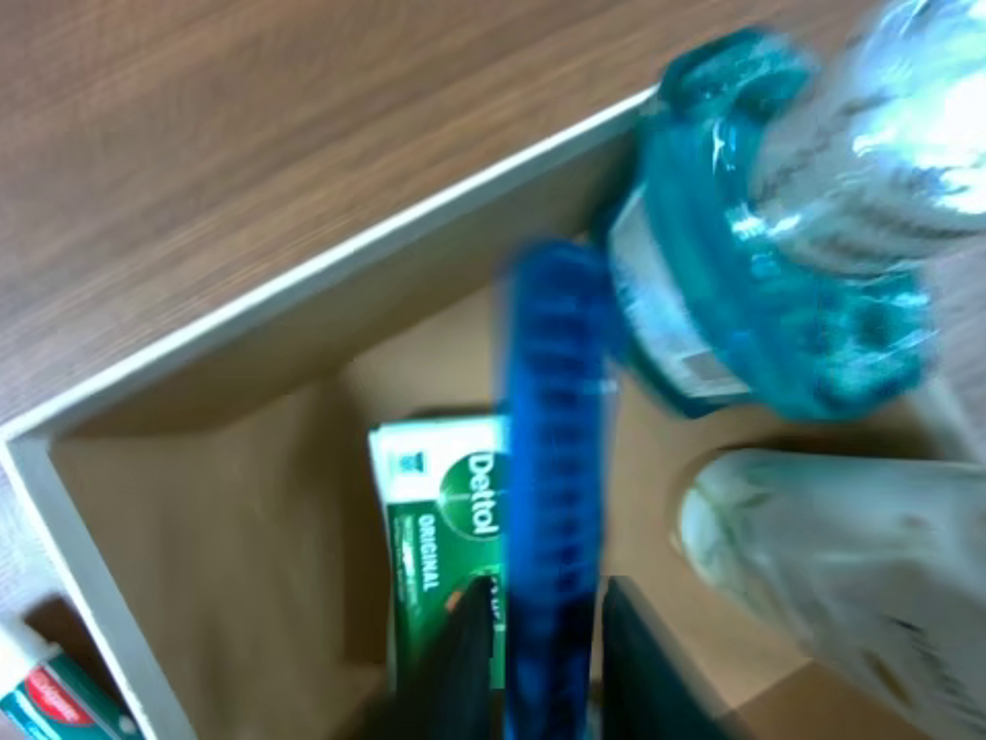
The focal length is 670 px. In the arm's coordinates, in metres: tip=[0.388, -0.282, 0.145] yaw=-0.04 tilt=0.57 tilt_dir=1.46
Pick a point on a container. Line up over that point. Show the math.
Container: at (187, 465)
Going straight down, the gripper lands at: (545, 607)
Gap right in the image ≈ -0.109 m
Gap up in the image ≈ 0.016 m
Image right, in the arm's axes = (cos(yaw), sin(yaw)) = (cos(-0.04), sin(-0.04)) = (0.999, -0.040)
Image up, in the arm's axes = (-sin(yaw), cos(yaw)) = (0.040, 0.999)
Move = gap right · image right + gap up · image up = -0.109 · (0.999, -0.040) + 0.016 · (0.040, 0.999) = (-0.108, 0.020) m
Goal = tip + move = (0.388, -0.282) + (-0.108, 0.020) = (0.280, -0.262) m
Length of the move = √((-0.108)² + 0.020²) = 0.110 m
Lined up before moving (within 0.02 m)? 0.110 ≥ 0.02, so no
